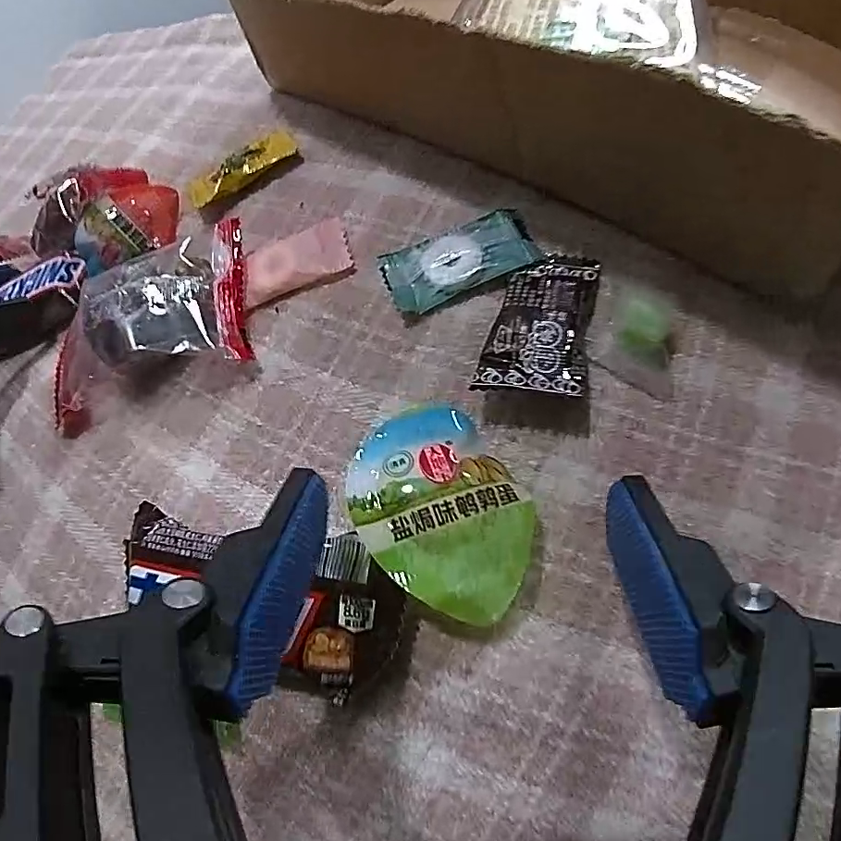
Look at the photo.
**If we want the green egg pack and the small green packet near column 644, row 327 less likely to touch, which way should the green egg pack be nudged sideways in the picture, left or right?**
Left

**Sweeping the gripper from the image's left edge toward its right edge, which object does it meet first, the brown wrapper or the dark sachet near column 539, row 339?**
The brown wrapper

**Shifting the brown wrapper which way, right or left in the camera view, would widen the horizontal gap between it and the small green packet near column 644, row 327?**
Left

